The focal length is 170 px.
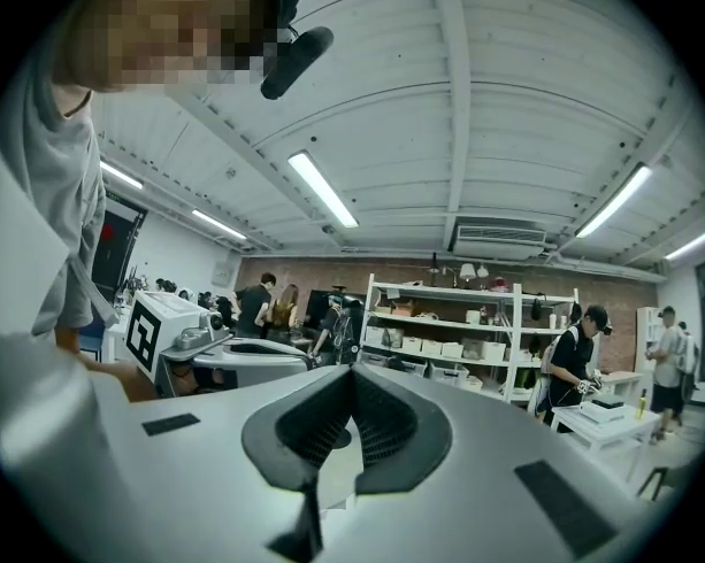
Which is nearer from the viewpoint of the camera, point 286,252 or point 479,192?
point 479,192

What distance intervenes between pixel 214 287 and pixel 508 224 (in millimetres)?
6830

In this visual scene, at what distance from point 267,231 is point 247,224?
0.473 meters

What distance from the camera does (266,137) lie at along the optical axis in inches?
54.64

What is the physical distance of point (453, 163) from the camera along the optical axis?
4.061 feet

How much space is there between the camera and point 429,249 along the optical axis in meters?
2.864

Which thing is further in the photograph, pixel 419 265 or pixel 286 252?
pixel 286 252

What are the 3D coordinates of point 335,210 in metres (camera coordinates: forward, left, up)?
(1.996, 0.206, 0.845)

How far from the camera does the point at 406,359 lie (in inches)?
86.93

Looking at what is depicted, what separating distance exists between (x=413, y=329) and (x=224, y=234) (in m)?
4.968

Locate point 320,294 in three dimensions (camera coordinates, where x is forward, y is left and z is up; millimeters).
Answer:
(3177, 592, -244)

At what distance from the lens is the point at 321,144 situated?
1469 millimetres

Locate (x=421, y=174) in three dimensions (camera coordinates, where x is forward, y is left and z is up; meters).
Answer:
(1.643, -0.745, 1.161)

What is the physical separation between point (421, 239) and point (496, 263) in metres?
1.355

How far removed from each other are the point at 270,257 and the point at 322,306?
2.491m

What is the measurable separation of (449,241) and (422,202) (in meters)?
0.874

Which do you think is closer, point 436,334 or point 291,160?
point 291,160

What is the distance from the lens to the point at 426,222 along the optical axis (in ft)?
8.181

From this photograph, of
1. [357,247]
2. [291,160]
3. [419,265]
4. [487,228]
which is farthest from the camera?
[357,247]

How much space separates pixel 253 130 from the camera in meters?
1.298

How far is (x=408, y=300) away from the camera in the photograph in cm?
274.6

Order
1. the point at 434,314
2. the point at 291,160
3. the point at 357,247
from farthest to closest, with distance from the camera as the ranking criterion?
the point at 357,247 → the point at 434,314 → the point at 291,160

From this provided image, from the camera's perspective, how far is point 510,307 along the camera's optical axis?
7.104ft
